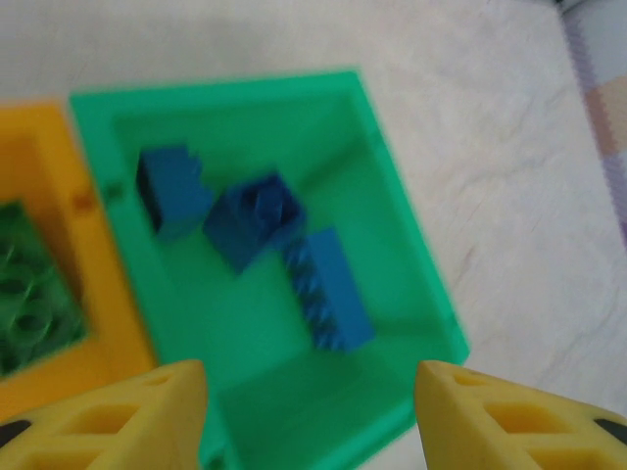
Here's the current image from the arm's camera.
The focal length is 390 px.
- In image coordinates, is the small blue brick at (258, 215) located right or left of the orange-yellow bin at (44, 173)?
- Right.
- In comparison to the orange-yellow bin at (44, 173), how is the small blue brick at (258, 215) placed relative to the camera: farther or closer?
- Farther.
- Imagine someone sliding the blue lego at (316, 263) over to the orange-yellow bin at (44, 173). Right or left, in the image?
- Left.
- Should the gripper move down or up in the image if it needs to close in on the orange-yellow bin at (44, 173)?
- Up.
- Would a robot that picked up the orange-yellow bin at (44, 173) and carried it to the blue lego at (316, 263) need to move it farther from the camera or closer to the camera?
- Farther.
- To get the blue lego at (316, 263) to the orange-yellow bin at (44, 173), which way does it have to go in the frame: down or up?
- Up.
